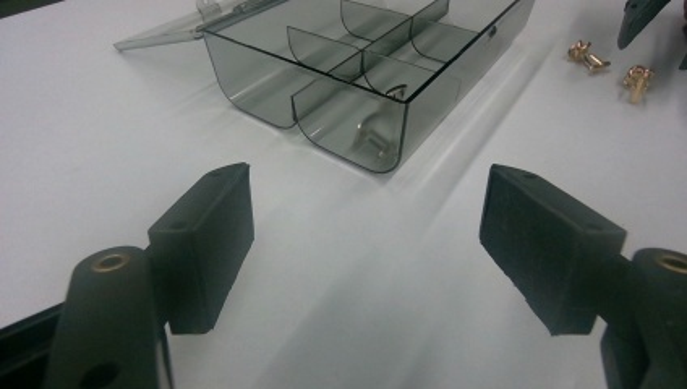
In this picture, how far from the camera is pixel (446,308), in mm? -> approximately 123 millimeters
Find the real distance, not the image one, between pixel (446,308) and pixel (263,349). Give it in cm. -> approximately 6.4 centimeters
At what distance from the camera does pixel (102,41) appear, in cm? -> approximately 28.0 centimeters
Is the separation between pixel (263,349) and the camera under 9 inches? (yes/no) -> yes
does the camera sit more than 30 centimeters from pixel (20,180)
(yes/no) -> no
